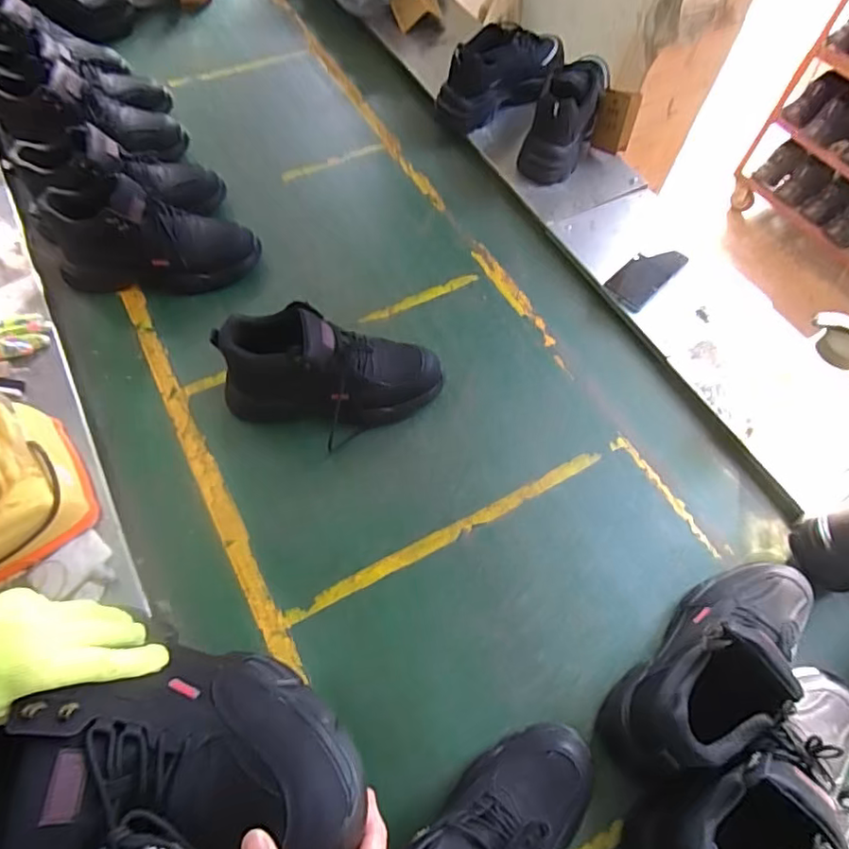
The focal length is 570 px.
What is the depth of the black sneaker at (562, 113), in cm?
105.4
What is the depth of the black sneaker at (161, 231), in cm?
90.3
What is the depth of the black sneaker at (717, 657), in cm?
63.2
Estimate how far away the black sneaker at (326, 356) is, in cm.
79.5
